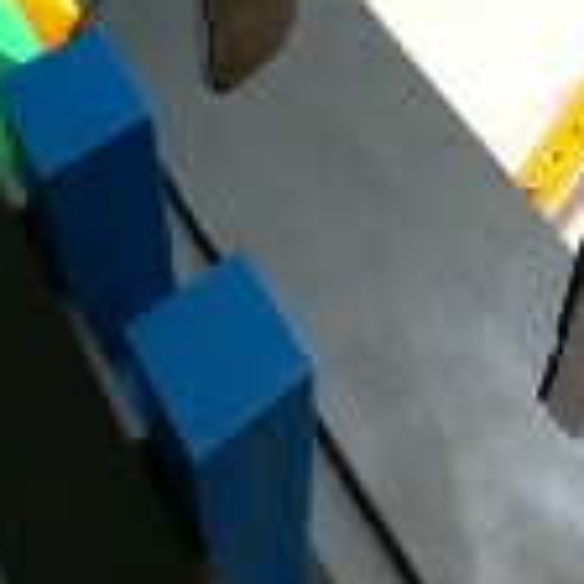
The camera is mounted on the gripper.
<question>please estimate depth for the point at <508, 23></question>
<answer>It's about 64.4 cm away.</answer>
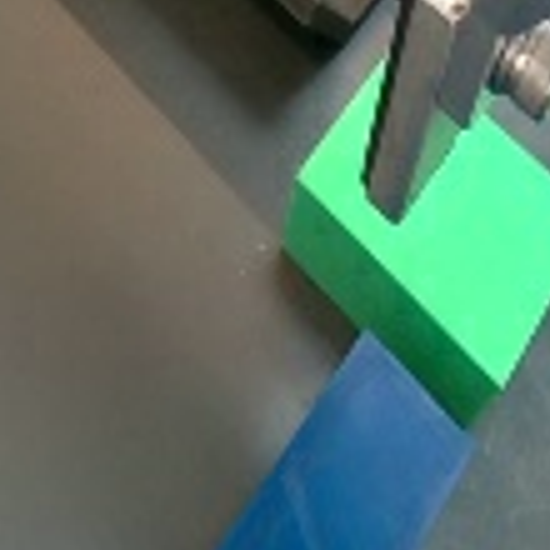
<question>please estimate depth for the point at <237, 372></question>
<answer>It's about 20.9 cm away.</answer>
